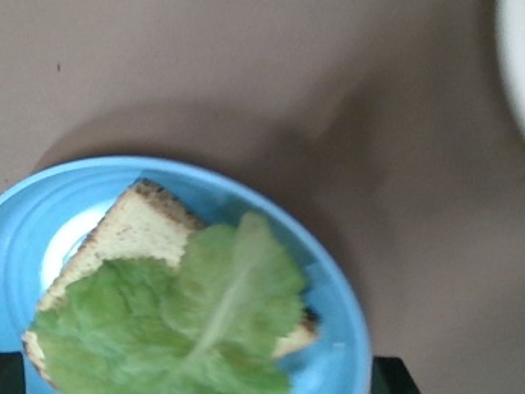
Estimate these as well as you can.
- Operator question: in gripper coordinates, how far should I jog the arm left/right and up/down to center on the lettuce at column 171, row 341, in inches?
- 0.8 inches left, then 1.3 inches down
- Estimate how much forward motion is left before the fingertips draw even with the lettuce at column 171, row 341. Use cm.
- 9.4 centimetres
